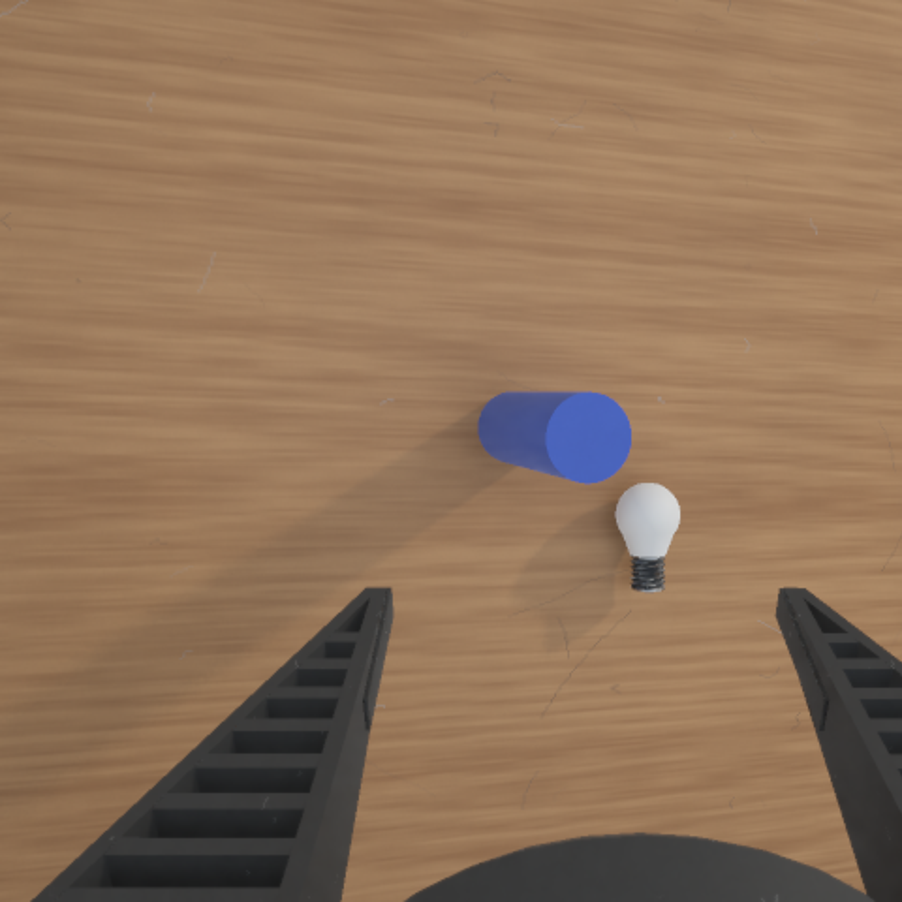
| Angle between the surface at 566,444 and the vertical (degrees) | 90 |
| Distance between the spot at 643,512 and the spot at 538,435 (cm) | 7 |
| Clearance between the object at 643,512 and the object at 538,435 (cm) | 3 |
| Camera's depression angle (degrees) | 77 |
